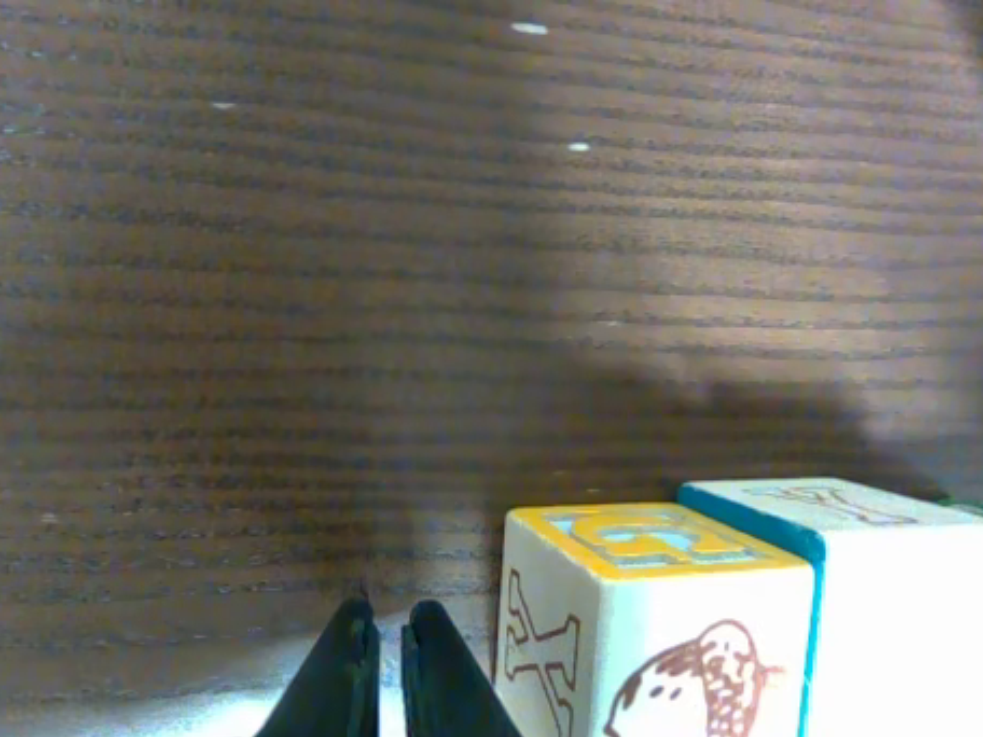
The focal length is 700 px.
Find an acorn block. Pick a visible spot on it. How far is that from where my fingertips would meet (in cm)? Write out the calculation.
Where the fingertips would meet: at (384, 636), depth ≈ 9.5 cm
Acorn block: at (645, 649), depth ≈ 8.0 cm
Forward = object depth - fingertip depth = 8.0 - 9.5 = -1.5 cm
Right of the fingertips ≈ 3.0 cm
Down from the fingertips ≈ -0.4 cm
Distance = sqrt(forward^2 + right^2 + down^2) = sqrt((-1.5)^2 + 3.0^2 + (-0.4)^2) = 3.4 cm
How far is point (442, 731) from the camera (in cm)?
6.1
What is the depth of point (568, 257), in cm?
10.5
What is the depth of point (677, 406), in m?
0.11
